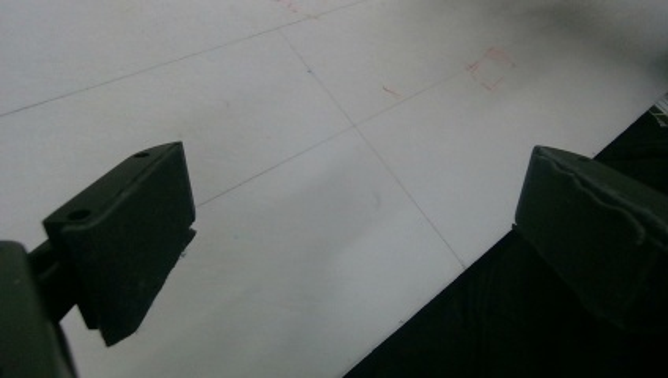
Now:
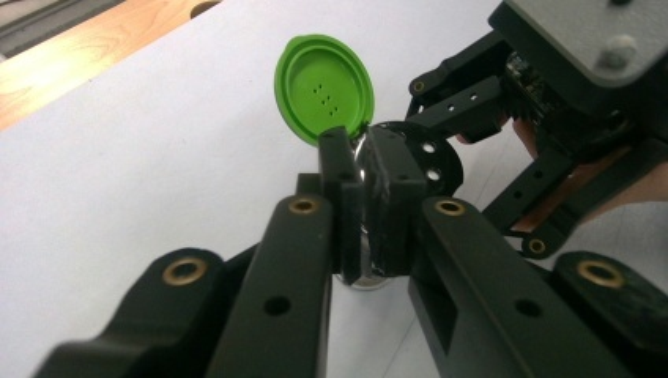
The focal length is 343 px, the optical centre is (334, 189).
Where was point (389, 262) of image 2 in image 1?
moved
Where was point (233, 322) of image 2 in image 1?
on the gripper
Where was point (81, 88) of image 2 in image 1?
out of view
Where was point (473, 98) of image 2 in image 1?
out of view
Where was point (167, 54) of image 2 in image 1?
out of view
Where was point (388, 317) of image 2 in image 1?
out of view
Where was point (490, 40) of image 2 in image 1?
moved
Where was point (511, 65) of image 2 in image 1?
out of view
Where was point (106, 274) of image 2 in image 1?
out of view
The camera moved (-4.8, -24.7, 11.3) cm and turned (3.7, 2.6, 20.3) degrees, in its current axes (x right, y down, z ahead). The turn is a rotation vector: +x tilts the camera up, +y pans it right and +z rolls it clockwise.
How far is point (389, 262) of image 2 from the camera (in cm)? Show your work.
In image 1: it moved, so can't triangulate
Depth by eye ≈ 8.7 cm
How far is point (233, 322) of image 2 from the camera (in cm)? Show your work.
In image 1: it moves with the camera, so can't triangulate
Depth by eye ≈ 5.0 cm
